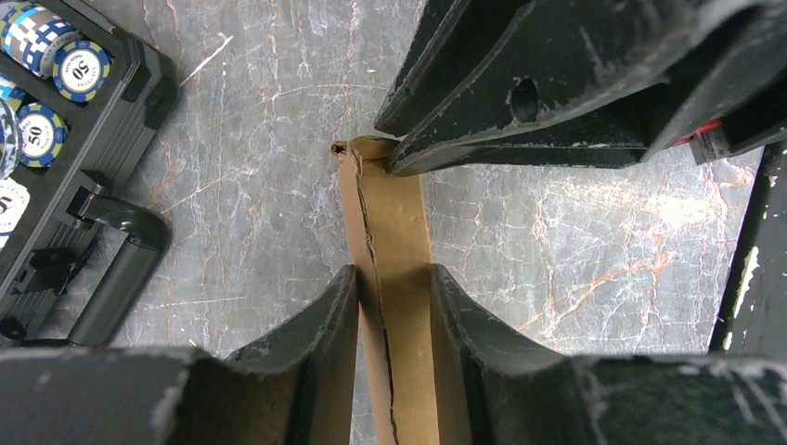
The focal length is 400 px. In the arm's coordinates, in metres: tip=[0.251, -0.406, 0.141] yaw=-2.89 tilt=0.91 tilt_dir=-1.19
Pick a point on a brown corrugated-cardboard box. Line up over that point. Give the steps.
Brown corrugated-cardboard box: at (380, 197)
Spot straight below the gripper: (394, 273)
Error right in the picture ≈ -0.004 m
Error up in the picture ≈ 0.028 m
Picture right, in the arm's axes = (cos(yaw), sin(yaw)) = (cos(-2.89), sin(-2.89)) = (-0.969, -0.249)
Picture up, in the arm's axes = (-sin(yaw), cos(yaw)) = (0.249, -0.969)
Move = error right × picture right + error up × picture up = -0.004 × (-0.969, -0.249) + 0.028 × (0.249, -0.969) = (0.011, -0.026) m
Target = tip + move = (0.251, -0.406) + (0.011, -0.026) = (0.262, -0.432) m
Length of the move = √(0.011² + (-0.026)²) = 0.028 m
Lined up to begin with (within 0.02 m)? 0.028 ≥ 0.02, so no
